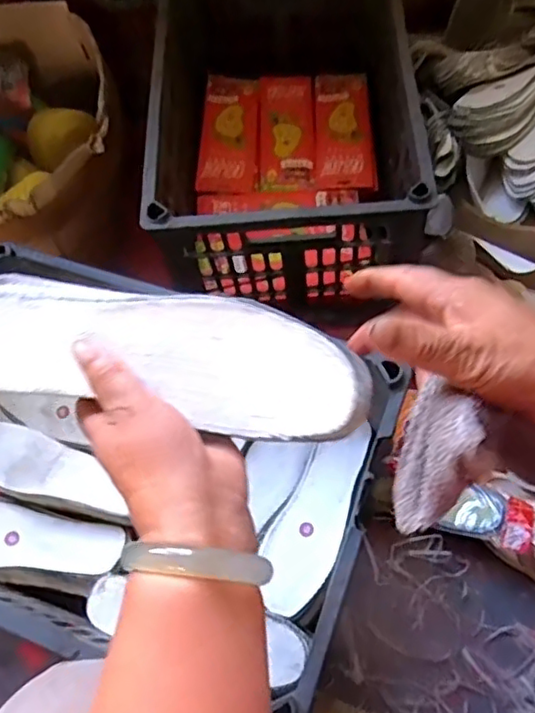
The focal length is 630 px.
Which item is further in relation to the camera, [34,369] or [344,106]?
[344,106]

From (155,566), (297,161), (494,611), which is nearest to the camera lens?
(155,566)

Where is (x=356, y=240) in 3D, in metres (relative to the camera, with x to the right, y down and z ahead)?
(0.112, -0.145, 0.779)

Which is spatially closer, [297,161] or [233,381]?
[233,381]

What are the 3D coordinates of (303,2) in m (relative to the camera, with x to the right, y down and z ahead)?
(0.059, -0.571, 1.006)

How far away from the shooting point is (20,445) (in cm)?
73.1

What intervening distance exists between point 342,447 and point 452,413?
0.440 m

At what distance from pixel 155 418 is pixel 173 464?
1.06 inches

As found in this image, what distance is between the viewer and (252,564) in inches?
12.25

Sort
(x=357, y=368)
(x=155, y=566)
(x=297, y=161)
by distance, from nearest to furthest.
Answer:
(x=155, y=566) < (x=357, y=368) < (x=297, y=161)

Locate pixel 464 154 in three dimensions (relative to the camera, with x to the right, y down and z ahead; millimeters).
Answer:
(270, -277, 844)

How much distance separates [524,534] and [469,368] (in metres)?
0.517

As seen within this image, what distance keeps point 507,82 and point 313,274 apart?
14.95 inches

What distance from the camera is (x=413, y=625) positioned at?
73.5 centimetres

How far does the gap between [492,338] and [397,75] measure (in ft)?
2.187

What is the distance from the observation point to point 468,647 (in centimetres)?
72.3

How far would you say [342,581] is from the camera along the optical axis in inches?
20.62

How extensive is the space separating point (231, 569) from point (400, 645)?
518mm

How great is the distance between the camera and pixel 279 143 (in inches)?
40.58

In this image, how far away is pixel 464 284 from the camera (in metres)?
0.325

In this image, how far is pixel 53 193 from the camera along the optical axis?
76.7 centimetres

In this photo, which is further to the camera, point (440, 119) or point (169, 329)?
point (440, 119)

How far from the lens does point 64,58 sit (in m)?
0.963
